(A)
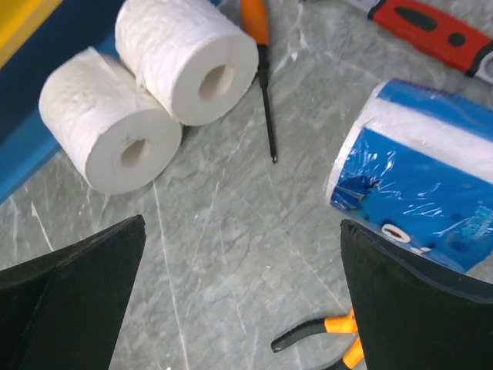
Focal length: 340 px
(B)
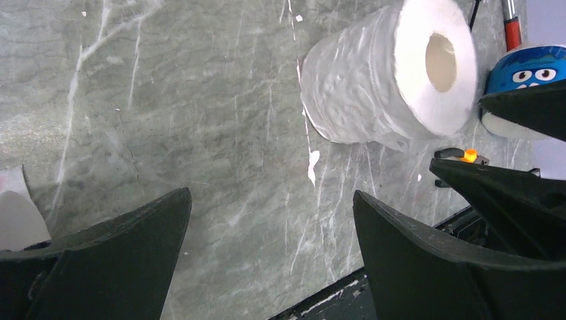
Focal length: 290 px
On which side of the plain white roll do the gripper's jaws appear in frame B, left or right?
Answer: left
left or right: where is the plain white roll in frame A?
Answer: left
